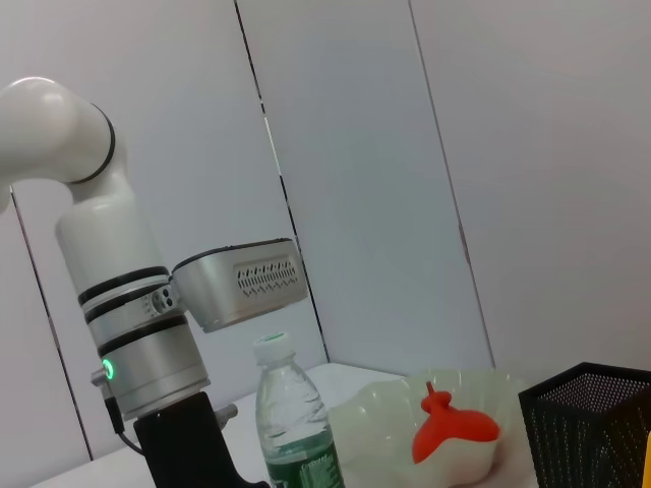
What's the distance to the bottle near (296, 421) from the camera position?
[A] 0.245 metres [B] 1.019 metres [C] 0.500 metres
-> [C] 0.500 metres
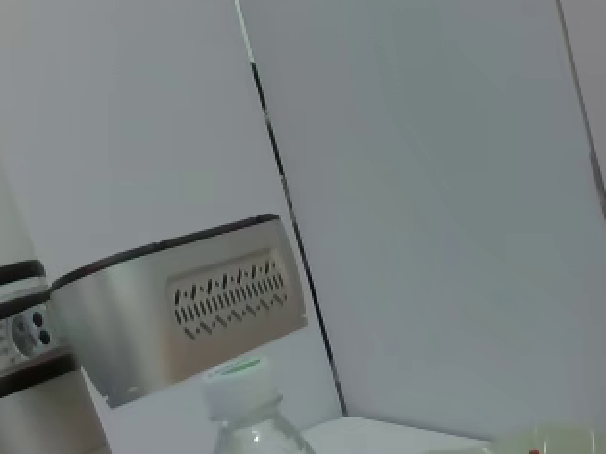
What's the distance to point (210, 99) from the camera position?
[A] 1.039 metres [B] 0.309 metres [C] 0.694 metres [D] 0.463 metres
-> [A] 1.039 metres
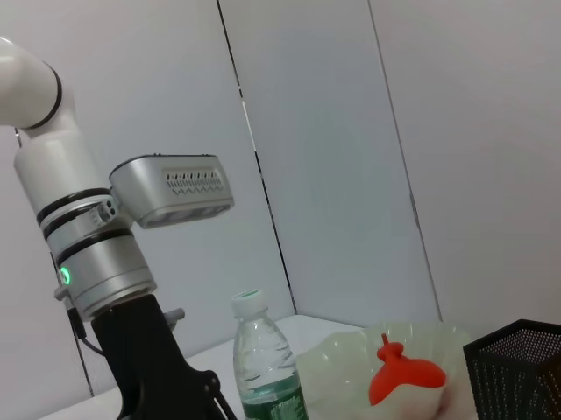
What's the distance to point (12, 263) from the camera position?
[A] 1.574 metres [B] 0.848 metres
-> [B] 0.848 metres
